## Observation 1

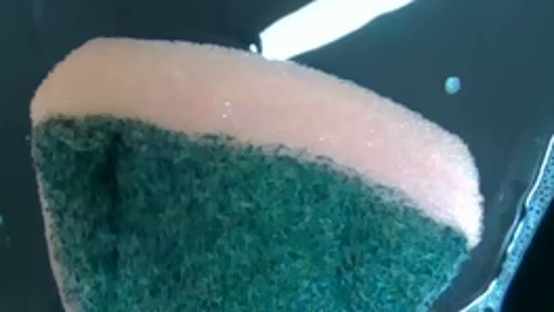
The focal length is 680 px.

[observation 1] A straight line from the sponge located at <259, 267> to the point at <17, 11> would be 124 mm long.
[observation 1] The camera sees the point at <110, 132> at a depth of 88 mm.
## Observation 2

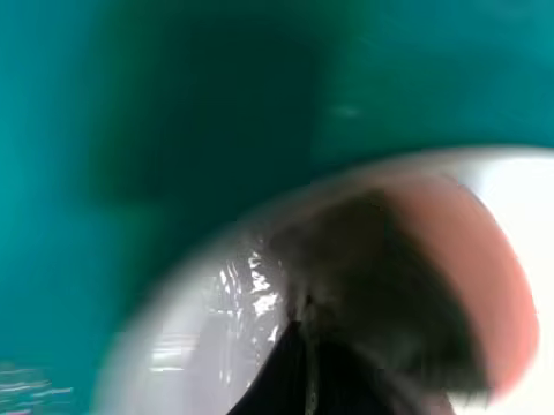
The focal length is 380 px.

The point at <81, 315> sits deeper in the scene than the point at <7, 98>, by 21 mm.
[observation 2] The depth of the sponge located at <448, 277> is 104 mm.
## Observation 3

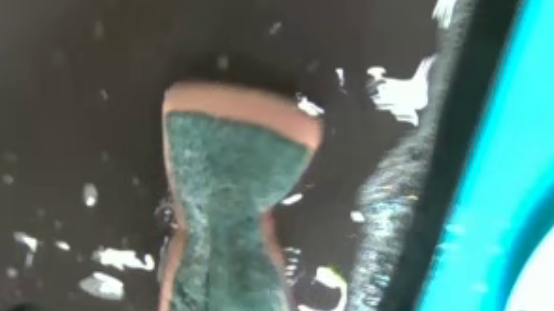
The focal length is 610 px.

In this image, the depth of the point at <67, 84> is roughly 224 mm.
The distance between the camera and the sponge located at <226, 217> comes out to 218 mm.
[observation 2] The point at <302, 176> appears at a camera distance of 94 mm.
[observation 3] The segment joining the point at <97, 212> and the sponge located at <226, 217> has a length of 57 mm.
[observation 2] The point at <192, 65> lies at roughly 85 mm from the camera.
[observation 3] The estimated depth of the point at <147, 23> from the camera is 216 mm.
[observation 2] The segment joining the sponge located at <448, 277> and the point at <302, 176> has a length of 52 mm.
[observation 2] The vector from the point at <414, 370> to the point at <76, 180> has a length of 112 mm.
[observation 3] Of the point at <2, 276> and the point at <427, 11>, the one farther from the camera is the point at <2, 276>.
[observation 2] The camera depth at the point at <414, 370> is 116 mm.
